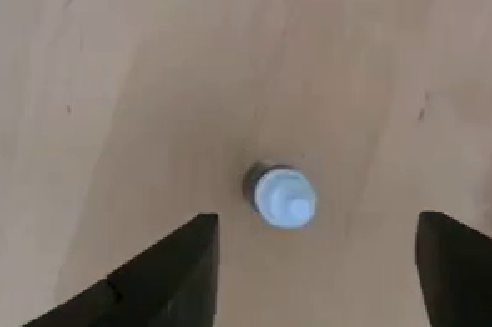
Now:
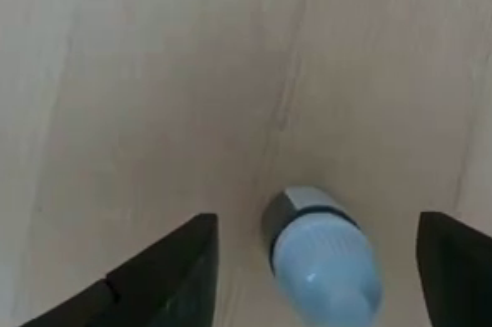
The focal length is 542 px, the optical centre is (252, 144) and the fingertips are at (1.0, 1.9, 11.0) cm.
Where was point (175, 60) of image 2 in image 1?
[195, 79]
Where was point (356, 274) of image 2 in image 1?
[306, 207]
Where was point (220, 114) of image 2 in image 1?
[221, 114]
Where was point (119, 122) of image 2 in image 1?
[156, 117]
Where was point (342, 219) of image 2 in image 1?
[298, 173]
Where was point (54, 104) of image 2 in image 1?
[117, 102]
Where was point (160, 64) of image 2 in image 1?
[184, 80]
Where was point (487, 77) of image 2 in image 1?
[387, 103]
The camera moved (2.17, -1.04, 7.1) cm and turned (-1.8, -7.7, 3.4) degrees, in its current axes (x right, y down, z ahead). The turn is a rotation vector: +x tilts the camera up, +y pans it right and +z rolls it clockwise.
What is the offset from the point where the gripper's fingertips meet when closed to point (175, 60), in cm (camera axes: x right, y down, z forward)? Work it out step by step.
Same point in image 1: (195, 79)
Lens distortion: small
Without the rotation = (195, 79) rotated by (1.8, 7.7, -3.4) degrees = (264, 63)
Shift in x = 264 - 175 = 89 px
Pixels from centre = 264 - 252 = 12 px
Depth = (focal length * move right - pixels from centre * move ahead) / shift = (542 * 2.17 - 12 * 7.1) / 89 = (1176.14 - 85.2) / 89 = 1090.94 / 89 = 12.3 cm
Right of the camera = (x - centre x) * depth / focal length = (175 - 252) * 12.3 / 542 = -1.7 cm
Down from the camera = (y - centre y) * depth / focal length = (60 - 144) * 12.3 / 542 = -1.9 cm
Offset = (right, down, depth) - fingertips = (-1.7, -1.9, 12.3) - (1.0, 1.9, 11.0) = (-2.7, -3.8, 1.3) cm
If I closed now, would that point be between the fingertips? no
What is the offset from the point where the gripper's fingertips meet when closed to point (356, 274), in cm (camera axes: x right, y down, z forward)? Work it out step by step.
Same point in image 1: (306, 207)
Lens distortion: small
Without the rotation = (306, 207) rotated by (1.8, 7.7, -3.4) degrees = (384, 185)
Shift in y = 185 - 274 = -89 px
Pixels from centre = 185 - 144 = 41 px
Depth = (focal length * move down - pixels from centre * move ahead) / shift = (542 * (-1.04) - 41 * 7.1) / (-89) = (-563.68 - 291.1) / (-89) = -854.78 / (-89) = 9.6 cm
Right of the camera = (x - centre x) * depth / focal length = (356 - 252) * 9.6 / 542 = 1.8 cm
Down from the camera = (y - centre y) * depth / focal length = (274 - 144) * 9.6 / 542 = 2.3 cm
Offset = (right, down, depth) - fingertips = (1.8, 2.3, 9.6) - (1.0, 1.9, 11.0) = (0.8, 0.4, -1.4) cm
If I closed now, would that point be between the fingertips? yes
